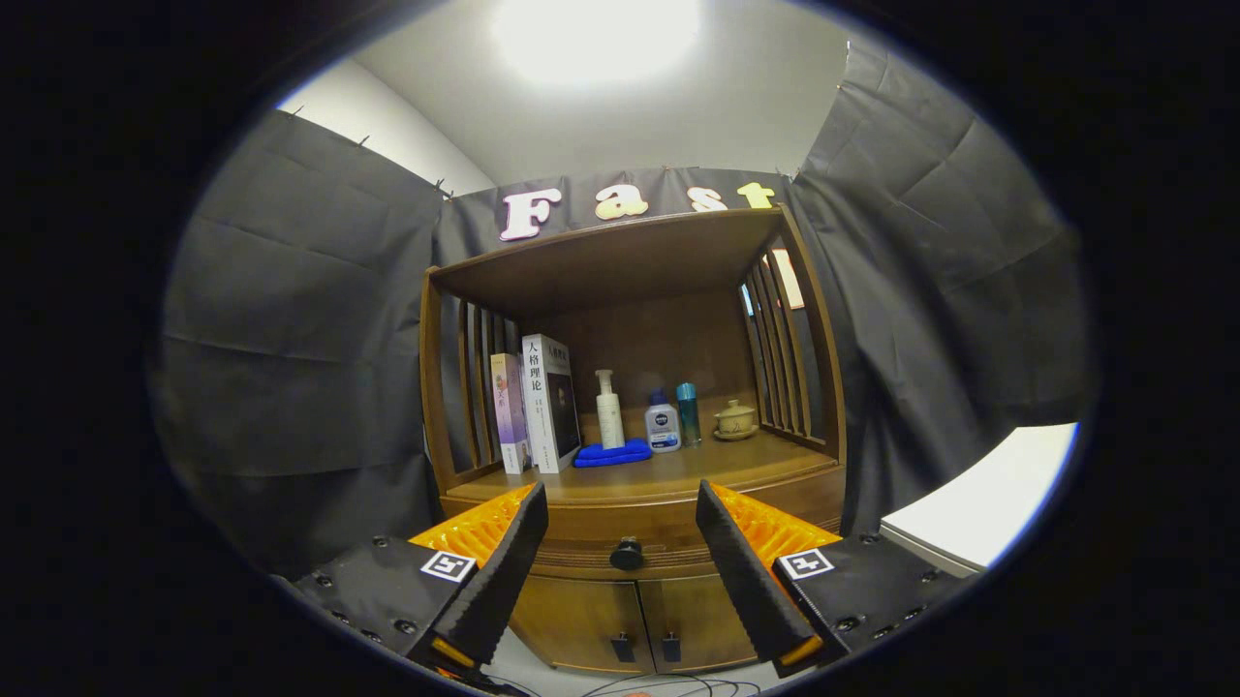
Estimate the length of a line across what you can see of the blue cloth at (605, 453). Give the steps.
Real size ≈ 13.0 cm
Edges: (576, 458), (649, 447)
Apparent size = √((649 − 576)² + (458 − 447)²) = 74 px
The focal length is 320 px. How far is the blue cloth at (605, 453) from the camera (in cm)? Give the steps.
Depth = focal length × real size ÷ apparent size = 320 × 13.0 ÷ 74 = 56.2 cm
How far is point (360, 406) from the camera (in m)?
0.648
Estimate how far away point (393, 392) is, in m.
0.762
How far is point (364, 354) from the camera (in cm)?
69.7
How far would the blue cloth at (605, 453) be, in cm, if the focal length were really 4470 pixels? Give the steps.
Depth = focal length × real size ÷ apparent size = 4470 × 13.0 ÷ 74 = 785.3 cm
